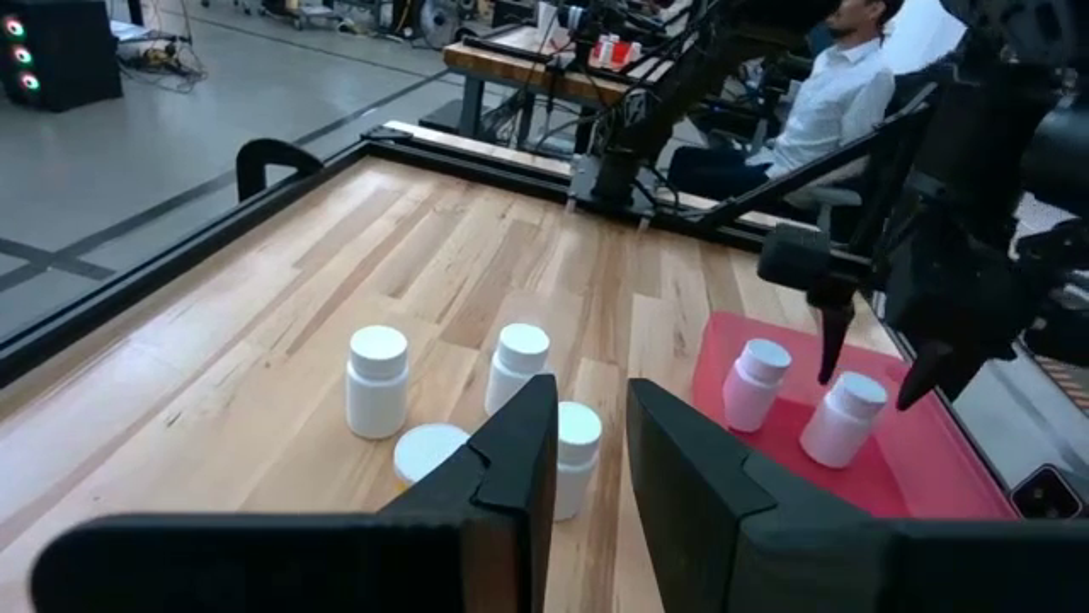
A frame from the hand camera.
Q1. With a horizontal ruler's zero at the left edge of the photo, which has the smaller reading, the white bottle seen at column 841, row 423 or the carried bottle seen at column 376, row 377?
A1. The carried bottle.

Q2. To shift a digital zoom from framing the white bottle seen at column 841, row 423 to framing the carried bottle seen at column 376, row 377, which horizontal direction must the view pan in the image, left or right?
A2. Left.

